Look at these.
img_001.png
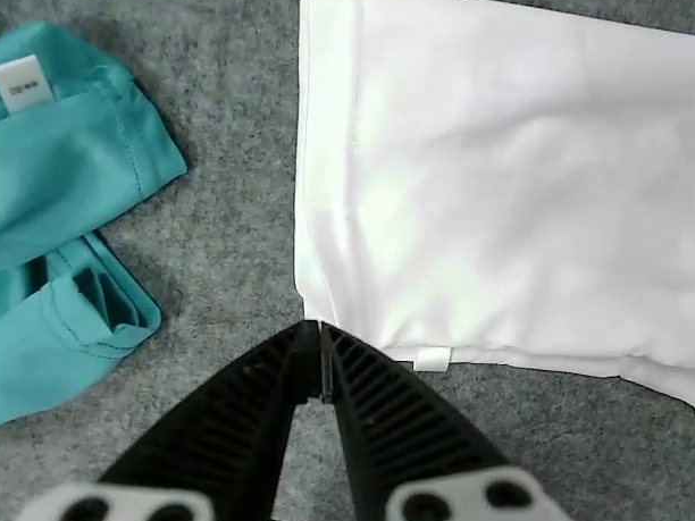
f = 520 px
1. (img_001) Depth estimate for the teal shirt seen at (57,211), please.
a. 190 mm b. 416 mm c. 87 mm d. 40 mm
a
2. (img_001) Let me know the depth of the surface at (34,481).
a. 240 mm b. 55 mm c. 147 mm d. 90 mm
a
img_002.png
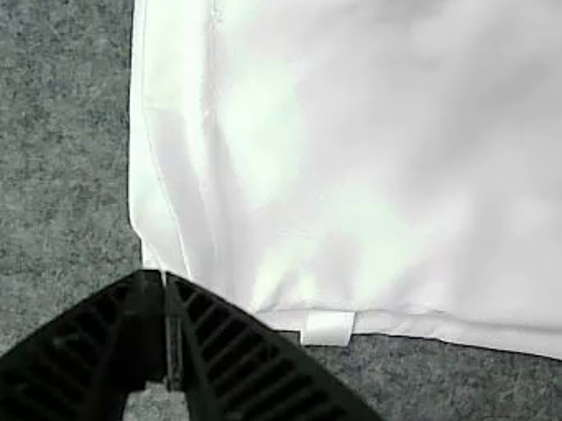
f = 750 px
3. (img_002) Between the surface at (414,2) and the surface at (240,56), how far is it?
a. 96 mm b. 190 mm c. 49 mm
c
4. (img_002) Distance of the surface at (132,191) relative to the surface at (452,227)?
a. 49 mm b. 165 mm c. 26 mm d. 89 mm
d
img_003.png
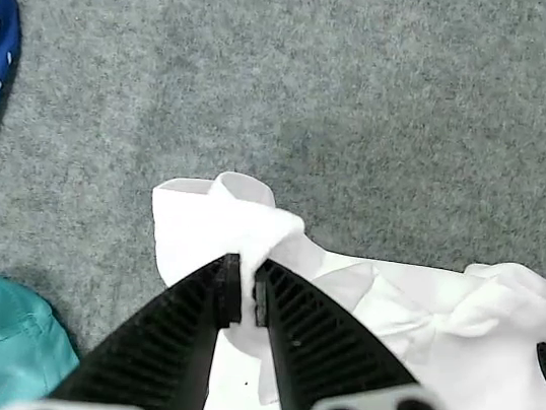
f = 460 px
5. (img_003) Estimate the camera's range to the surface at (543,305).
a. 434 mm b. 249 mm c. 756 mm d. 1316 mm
b
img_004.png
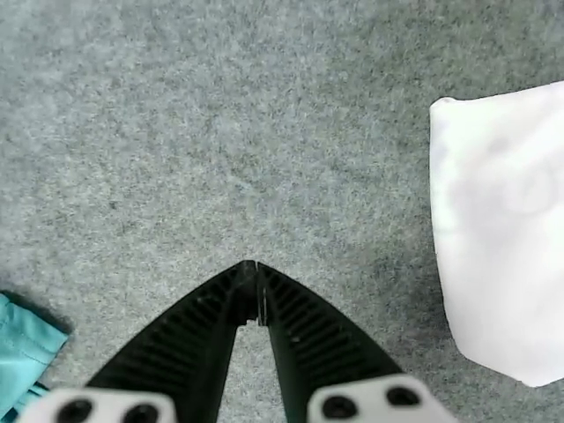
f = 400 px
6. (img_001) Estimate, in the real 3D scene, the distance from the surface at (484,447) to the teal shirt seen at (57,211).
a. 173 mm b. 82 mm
a
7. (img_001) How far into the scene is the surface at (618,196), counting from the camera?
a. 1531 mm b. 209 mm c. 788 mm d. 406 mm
b
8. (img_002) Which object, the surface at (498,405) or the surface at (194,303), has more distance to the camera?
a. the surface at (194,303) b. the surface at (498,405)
b
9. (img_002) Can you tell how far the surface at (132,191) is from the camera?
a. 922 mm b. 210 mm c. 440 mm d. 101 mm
b
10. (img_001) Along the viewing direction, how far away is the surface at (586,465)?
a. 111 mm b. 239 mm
b
